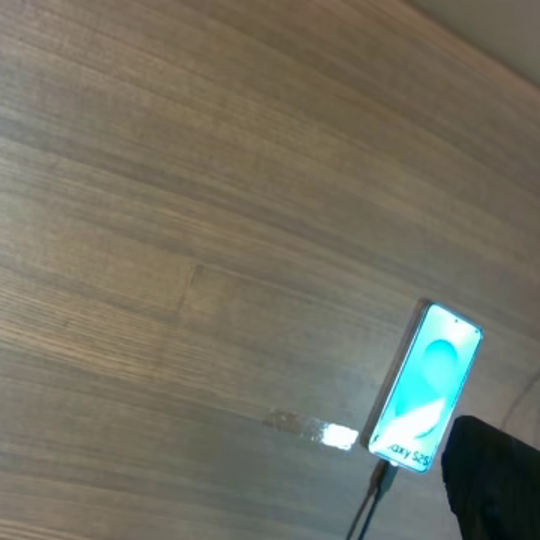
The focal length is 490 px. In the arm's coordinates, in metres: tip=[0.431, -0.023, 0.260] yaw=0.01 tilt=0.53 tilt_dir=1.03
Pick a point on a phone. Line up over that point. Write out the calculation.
Phone: at (443, 344)
Where the gripper would land: (100, 312)
Offset right in the image ≈ 0.306 m
Offset up in the image ≈ -0.034 m
Image right, in the arm's axes = (cos(yaw), sin(yaw)) = (cos(0.01), sin(0.01)) = (1.000, 0.010)
Image up, in the arm's axes = (-sin(yaw), cos(yaw)) = (-0.010, 1.000)
Move = offset right * image right + offset up * image up = 0.306 * (1.000, 0.010) + (-0.034) * (-0.010, 1.000) = (0.306, -0.031) m
Goal = tip + move = (0.431, -0.023) + (0.306, -0.031) = (0.737, -0.054) m
Distance to move = sqrt(0.306^2 + (-0.031)^2) = 0.308 m
Lined up before the move (within 0.02 m)? 0.308 >= 0.02, so no
